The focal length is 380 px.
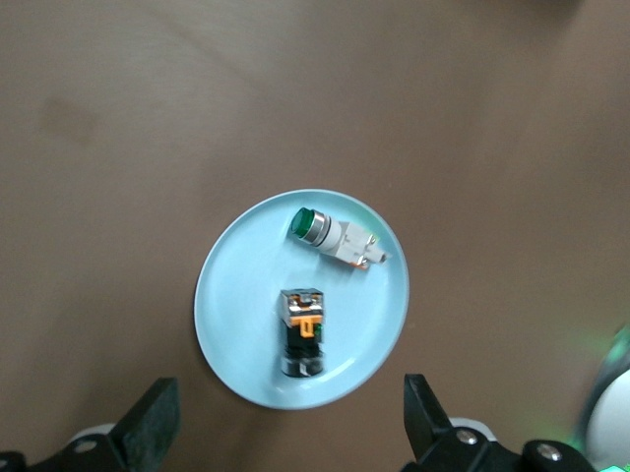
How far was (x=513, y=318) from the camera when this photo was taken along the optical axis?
0.419 meters

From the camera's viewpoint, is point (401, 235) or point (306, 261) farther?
point (401, 235)

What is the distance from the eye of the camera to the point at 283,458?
1.109ft

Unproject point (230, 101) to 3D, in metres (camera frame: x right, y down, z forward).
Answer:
(-0.066, -0.104, 0.286)

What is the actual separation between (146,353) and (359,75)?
28.1cm

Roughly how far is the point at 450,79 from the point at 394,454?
0.372 m

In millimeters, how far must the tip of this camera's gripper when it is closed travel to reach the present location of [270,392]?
172

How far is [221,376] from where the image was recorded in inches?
11.82

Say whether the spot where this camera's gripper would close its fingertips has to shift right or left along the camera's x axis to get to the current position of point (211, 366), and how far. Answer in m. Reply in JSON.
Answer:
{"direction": "left", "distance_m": 0.072}

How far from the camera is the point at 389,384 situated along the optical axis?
1.215 feet

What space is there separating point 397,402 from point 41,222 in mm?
338

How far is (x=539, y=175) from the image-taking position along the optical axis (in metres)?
0.409

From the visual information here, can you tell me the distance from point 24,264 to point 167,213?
0.315ft

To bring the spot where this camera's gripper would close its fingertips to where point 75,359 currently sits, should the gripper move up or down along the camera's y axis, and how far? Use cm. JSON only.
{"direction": "down", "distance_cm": 2.2}

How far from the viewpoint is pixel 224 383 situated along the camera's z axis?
29.9 cm

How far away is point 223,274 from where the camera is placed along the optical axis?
0.974ft

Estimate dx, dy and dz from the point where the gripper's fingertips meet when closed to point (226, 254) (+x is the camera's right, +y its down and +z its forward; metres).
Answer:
(-0.060, -0.051, 0.131)

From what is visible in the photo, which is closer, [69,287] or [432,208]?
[69,287]

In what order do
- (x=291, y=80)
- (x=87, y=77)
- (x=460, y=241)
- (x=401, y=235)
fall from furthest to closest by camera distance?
1. (x=460, y=241)
2. (x=401, y=235)
3. (x=291, y=80)
4. (x=87, y=77)

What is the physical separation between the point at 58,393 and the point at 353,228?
0.801ft

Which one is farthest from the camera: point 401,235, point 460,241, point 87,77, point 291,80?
point 460,241

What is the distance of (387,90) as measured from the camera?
1.087 ft

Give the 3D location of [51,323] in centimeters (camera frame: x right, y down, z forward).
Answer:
(-18.4, 5.7, 26.0)

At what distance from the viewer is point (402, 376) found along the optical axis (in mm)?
374

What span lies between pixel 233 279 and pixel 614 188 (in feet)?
1.511

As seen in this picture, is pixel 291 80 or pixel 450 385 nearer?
pixel 291 80

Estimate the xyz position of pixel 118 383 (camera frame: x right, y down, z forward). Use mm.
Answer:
(-148, 106, 281)
